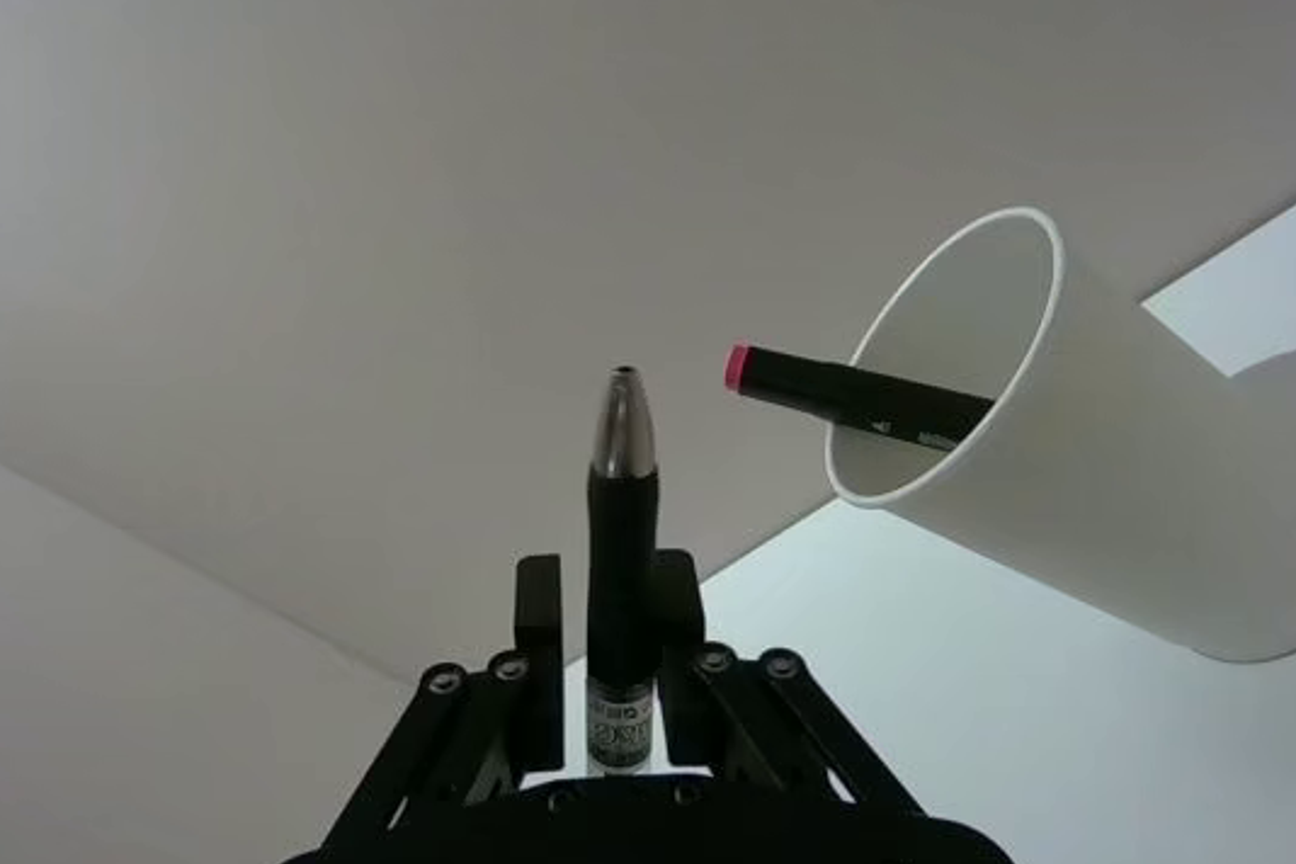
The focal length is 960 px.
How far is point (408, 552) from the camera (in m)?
0.692
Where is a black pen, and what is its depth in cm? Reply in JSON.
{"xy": [622, 476], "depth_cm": 14.8}
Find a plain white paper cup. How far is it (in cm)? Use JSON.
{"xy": [1124, 476], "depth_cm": 21.3}
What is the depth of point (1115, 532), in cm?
22.0
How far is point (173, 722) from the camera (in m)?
0.706
